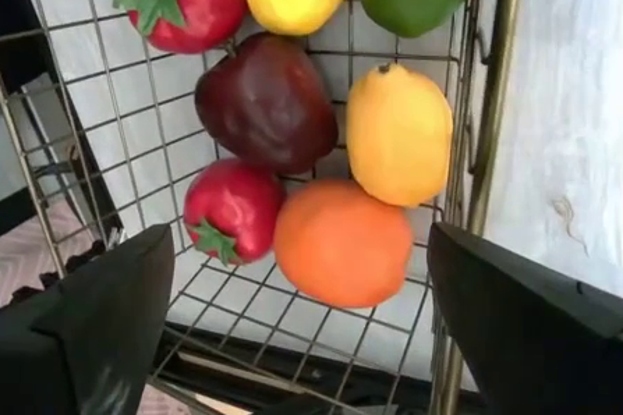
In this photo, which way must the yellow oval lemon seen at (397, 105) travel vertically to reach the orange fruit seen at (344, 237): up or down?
down
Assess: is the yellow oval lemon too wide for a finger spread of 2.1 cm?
yes
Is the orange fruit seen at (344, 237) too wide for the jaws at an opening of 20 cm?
no
